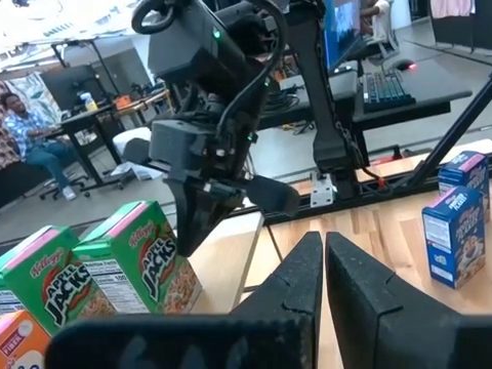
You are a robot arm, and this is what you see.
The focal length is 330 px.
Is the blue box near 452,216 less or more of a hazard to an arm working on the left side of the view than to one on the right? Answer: less
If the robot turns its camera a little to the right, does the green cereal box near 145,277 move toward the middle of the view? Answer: no
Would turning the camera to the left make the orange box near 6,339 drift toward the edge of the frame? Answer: no
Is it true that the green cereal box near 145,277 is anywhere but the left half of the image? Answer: no
